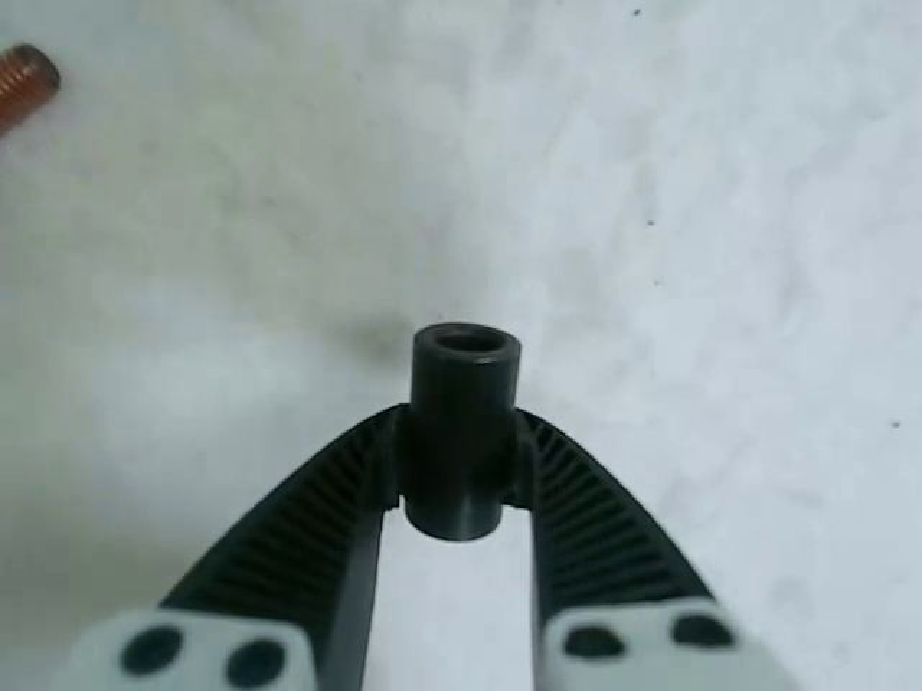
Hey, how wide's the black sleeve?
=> Roughly 2.1 cm.
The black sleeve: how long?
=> Roughly 4.1 cm.
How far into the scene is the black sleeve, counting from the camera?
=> Roughly 11.4 cm.
